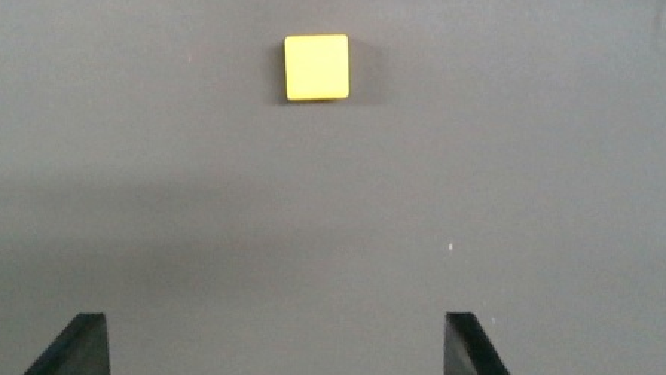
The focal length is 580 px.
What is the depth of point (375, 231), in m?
0.536
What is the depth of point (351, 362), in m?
0.557
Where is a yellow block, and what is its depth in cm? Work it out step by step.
Position in the image: (317, 60)
Endpoints: (316, 36), (319, 99)
Apparent size = √((319 - 316)² + (99 - 36)²) = 63 px
Physical size ≈ 5.0 cm
Depth = focal length × physical size / apparent size = 580 × 5.0 / 63 = 46.0 cm
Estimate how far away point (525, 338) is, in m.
0.550
